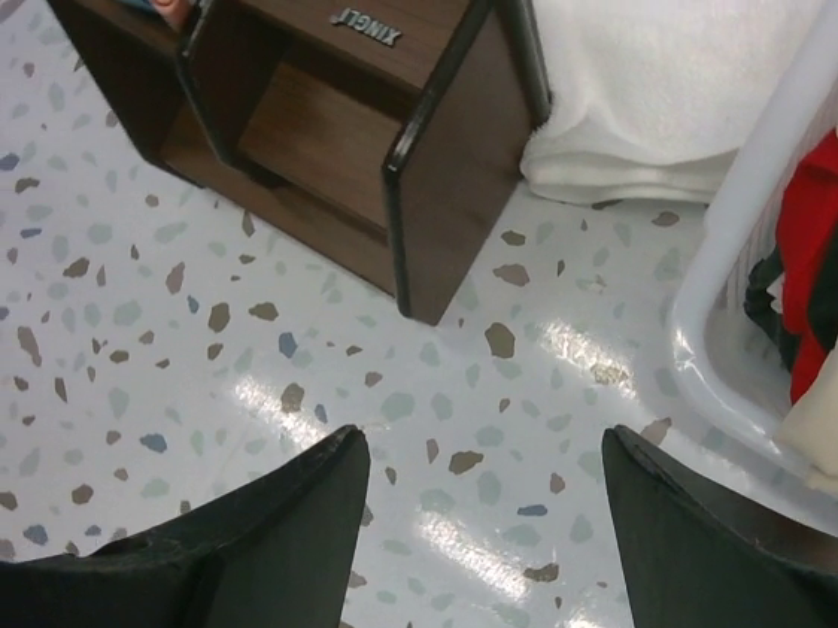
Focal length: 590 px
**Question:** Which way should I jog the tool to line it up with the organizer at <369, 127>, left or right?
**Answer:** Left.

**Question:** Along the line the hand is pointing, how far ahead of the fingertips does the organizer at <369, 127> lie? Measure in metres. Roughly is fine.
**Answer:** 0.16 m.

